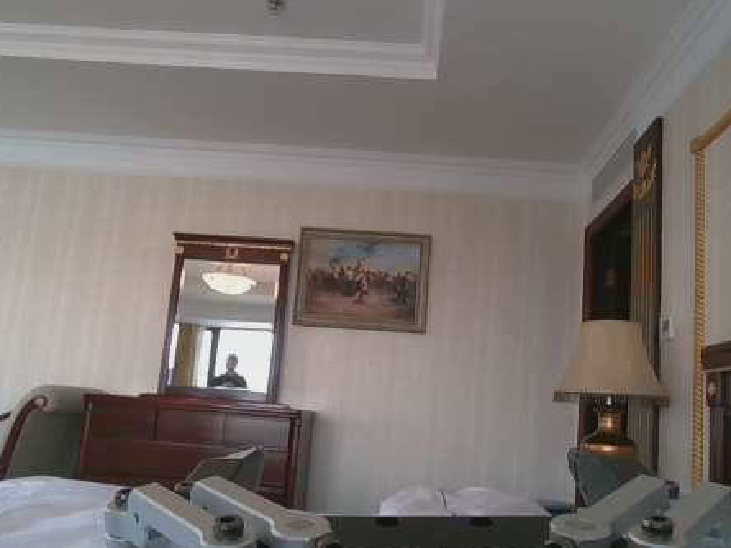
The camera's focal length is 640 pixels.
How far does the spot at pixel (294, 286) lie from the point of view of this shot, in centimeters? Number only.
385.4
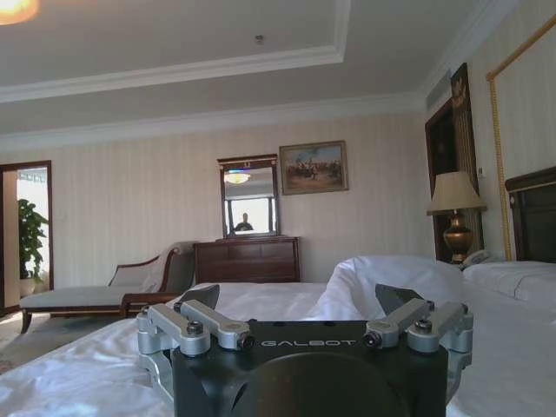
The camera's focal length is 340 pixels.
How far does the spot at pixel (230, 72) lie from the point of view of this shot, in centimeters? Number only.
322.6
